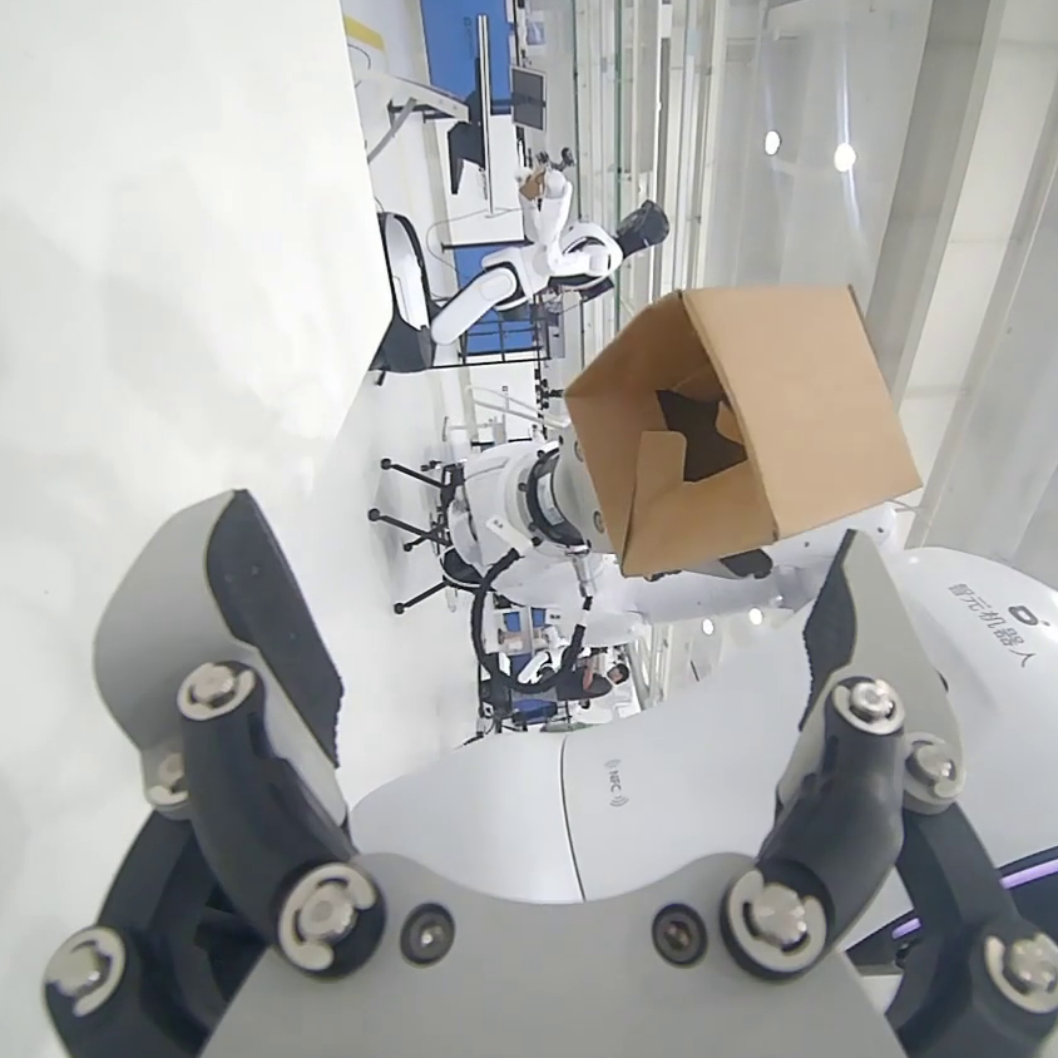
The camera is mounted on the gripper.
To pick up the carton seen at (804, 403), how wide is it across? I'd estimate 7.8 centimeters.
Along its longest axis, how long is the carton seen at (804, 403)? I'd say 11.1 centimeters.
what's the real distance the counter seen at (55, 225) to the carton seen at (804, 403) They're about 24.3 centimeters apart.
